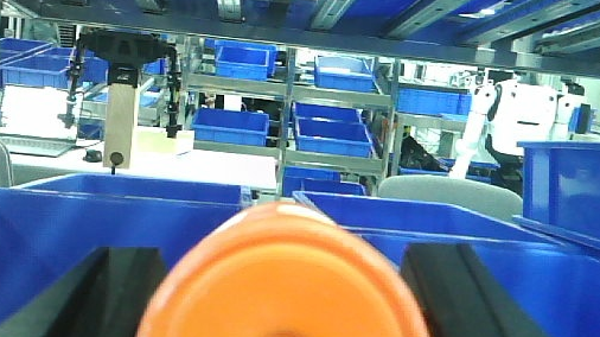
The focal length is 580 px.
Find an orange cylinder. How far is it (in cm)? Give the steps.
Position in the image: (283, 325)
Endpoints: (145, 314), (420, 314)
Apparent span = 420 − 145 = 275 px
Actual span ≈ 4.1 cm
Distance = focal length × actual span / apparent span = 580 × 4.1 / 275 = 8.6 cm
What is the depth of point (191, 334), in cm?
8.4
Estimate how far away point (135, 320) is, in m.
0.100
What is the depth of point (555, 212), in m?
1.019
